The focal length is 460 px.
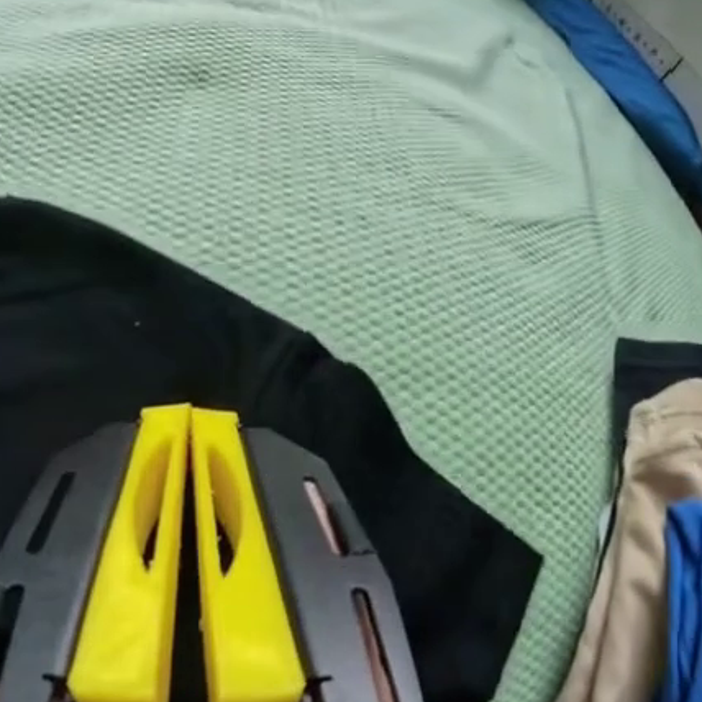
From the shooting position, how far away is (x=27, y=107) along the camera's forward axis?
6.85 inches

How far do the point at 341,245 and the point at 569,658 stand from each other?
210 millimetres

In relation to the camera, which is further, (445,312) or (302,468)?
(445,312)

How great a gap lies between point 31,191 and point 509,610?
0.254 metres

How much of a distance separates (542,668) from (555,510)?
68 millimetres

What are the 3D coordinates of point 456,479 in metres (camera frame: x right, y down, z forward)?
(0.043, 0.048, 0.176)

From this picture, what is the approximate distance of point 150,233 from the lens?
16.7 cm

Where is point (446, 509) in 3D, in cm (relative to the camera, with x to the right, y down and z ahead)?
(3.8, 5.6, 16.5)

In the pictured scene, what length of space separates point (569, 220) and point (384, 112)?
0.157 m

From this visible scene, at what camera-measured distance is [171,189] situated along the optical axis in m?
0.183

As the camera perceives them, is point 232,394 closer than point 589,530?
Yes

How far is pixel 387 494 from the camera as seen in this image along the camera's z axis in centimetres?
15.7

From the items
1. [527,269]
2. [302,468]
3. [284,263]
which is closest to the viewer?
[302,468]

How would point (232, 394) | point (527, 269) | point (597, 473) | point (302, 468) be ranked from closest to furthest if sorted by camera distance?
point (302, 468)
point (232, 394)
point (597, 473)
point (527, 269)

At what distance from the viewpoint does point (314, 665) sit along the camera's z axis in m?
0.057

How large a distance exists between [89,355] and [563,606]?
21.7cm

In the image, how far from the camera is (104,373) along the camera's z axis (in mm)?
130

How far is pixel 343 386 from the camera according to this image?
0.549 ft

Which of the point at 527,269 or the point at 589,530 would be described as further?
the point at 527,269

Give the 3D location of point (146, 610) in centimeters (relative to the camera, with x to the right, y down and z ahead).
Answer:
(-3.0, 4.0, 5.7)

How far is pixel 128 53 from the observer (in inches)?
8.72

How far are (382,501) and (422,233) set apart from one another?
0.454 ft

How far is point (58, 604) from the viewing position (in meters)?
0.053
